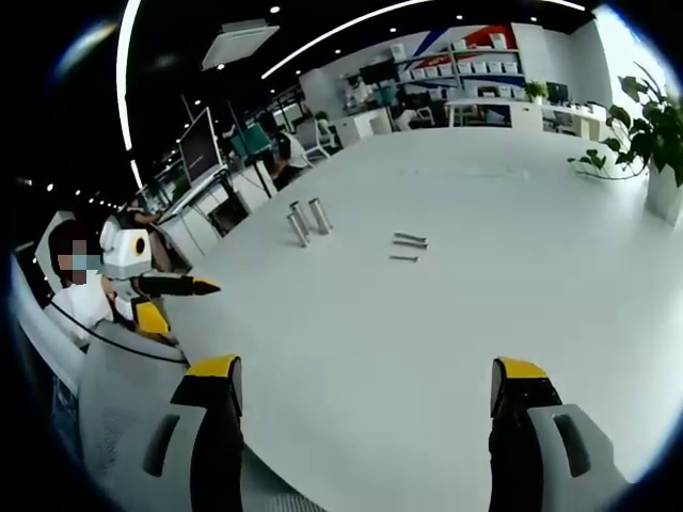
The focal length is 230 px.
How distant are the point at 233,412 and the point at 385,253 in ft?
0.891

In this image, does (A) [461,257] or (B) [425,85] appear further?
(B) [425,85]

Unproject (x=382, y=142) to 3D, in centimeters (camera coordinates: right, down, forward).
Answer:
(11.8, -52.1, 88.5)

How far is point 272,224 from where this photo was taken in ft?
1.737

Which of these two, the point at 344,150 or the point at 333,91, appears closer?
the point at 344,150

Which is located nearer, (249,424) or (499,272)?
(249,424)

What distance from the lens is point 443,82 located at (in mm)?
3556

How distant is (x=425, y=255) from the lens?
11.12 inches

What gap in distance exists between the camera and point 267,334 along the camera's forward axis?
26.1 centimetres

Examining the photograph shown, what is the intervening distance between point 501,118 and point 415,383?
192.24 inches

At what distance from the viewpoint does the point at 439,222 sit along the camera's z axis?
12.83 inches

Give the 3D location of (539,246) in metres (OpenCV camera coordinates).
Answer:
(0.237, -0.020, 0.222)

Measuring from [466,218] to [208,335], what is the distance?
17.46 inches

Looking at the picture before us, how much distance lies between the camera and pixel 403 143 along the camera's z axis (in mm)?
772

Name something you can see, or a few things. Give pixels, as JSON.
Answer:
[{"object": "metal pins", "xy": [304, 221]}]

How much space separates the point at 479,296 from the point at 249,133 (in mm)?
2040

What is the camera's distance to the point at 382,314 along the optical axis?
0.235m

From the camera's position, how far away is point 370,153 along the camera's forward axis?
2.533 ft
